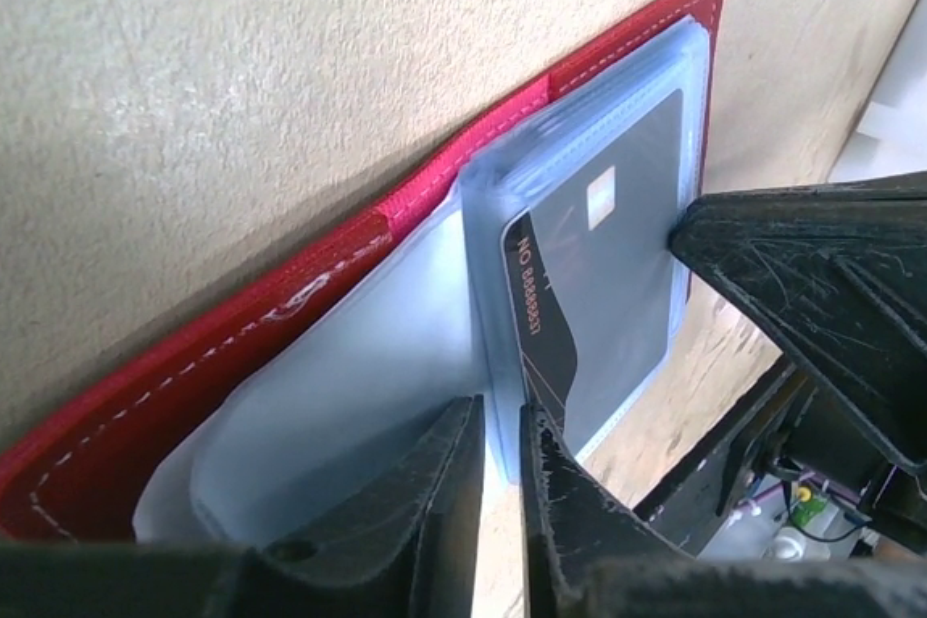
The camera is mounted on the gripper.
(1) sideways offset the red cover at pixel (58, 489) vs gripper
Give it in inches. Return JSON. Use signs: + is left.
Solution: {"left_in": 1.9}
